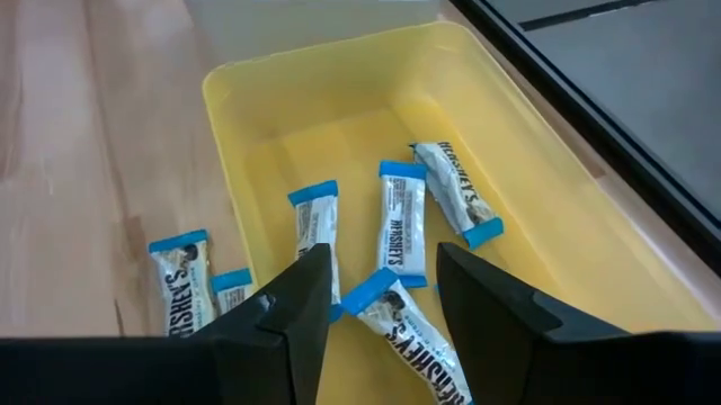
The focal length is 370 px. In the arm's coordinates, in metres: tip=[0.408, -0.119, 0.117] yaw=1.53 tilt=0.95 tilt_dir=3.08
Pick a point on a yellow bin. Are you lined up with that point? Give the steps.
Yellow bin: at (530, 169)
Going straight down, the gripper lands at: (370, 350)
Error right in the image ≈ 0.106 m
Error up in the image ≈ 0.107 m
Image right, in the arm's axes = (cos(yaw), sin(yaw)) = (cos(1.53), sin(1.53)) = (0.041, 0.999)
Image up, in the arm's axes = (-sin(yaw), cos(yaw)) = (-0.999, 0.041)
Move = error right * image right + error up * image up = 0.106 * (0.041, 0.999) + 0.107 * (-0.999, 0.041) = (-0.103, 0.110) m
Goal = tip + move = (0.408, -0.119) + (-0.103, 0.110) = (0.305, -0.009) m
Length of the move = sqrt((-0.103)^2 + 0.110^2) = 0.151 m
Lined up (within 0.02 m)? 0.151 >= 0.02, so no
